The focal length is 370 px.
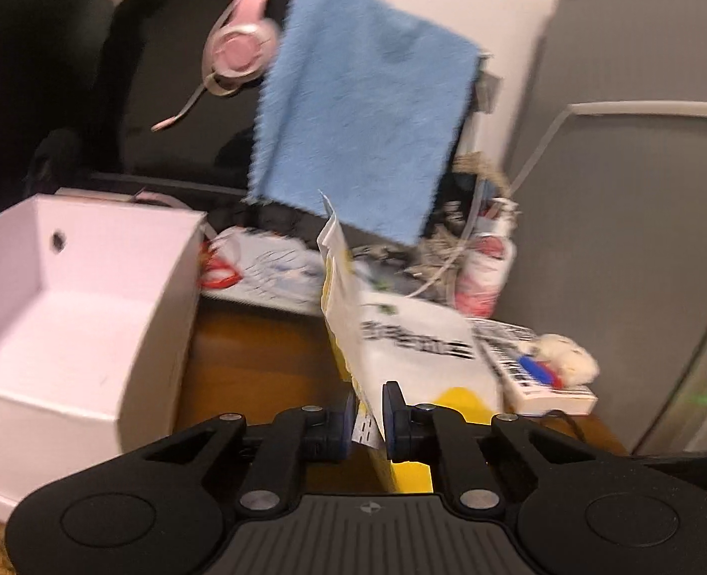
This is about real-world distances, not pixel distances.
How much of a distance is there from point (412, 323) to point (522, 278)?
275 millimetres

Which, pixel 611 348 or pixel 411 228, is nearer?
pixel 611 348

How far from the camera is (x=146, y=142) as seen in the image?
1.517ft

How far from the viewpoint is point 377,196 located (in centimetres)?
58.2

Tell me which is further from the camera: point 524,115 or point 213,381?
point 524,115

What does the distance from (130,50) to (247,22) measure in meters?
0.20

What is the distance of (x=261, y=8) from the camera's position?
378mm

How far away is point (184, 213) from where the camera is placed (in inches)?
13.39

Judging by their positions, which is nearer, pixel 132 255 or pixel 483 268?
pixel 132 255

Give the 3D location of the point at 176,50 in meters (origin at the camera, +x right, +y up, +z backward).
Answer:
(-0.261, 0.346, -0.416)

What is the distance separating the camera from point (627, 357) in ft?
1.21

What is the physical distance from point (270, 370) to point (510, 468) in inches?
11.57

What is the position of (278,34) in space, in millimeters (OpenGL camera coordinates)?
(-106, 344, -413)

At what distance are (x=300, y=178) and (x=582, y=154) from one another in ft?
1.45

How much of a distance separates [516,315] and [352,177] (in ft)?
1.18

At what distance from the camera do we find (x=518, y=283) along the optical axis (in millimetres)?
606

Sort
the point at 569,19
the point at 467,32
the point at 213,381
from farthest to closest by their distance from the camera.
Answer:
the point at 467,32 > the point at 569,19 > the point at 213,381

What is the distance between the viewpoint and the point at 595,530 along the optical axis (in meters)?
0.04

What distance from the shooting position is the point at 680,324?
0.983 ft

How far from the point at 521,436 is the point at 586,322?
0.47 m

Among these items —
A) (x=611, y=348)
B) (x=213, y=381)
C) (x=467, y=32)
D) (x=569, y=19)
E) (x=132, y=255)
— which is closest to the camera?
(x=213, y=381)

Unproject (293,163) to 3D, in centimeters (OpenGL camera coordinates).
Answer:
(-9.0, 18.4, -53.0)

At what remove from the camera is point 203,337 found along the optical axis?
0.36m
